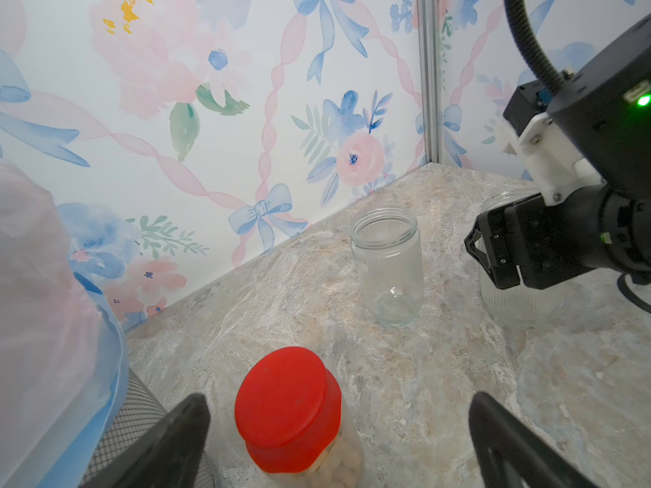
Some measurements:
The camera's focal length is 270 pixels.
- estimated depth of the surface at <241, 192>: 57 cm
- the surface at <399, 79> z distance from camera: 66 cm
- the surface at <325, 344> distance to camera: 36 cm
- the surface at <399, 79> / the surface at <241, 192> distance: 45 cm
